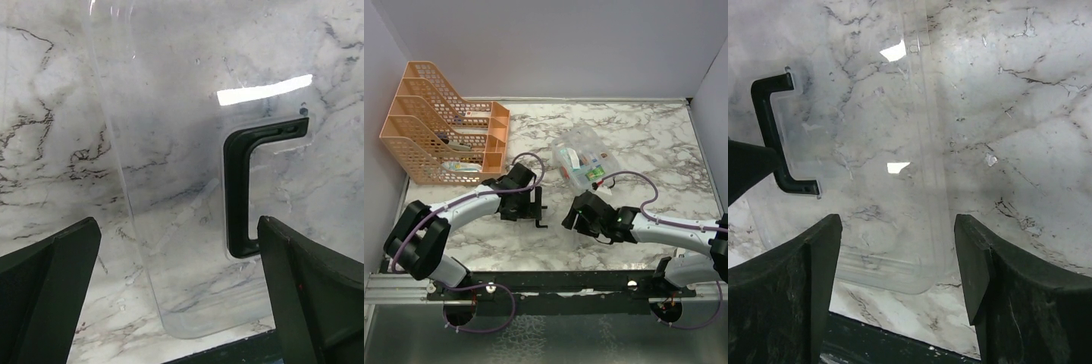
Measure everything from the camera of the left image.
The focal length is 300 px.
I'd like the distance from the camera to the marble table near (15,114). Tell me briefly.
0.124 m from the camera.
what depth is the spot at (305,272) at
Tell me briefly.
Roughly 0.089 m.
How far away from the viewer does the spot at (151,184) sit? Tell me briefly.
Maybe 0.155 m.
